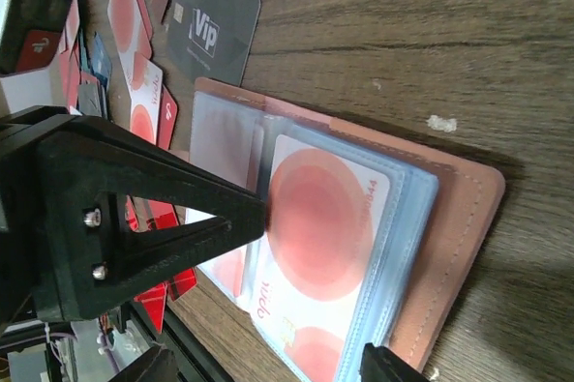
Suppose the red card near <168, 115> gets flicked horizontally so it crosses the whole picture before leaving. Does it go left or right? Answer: Right.
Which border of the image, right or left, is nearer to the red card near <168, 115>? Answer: Left.
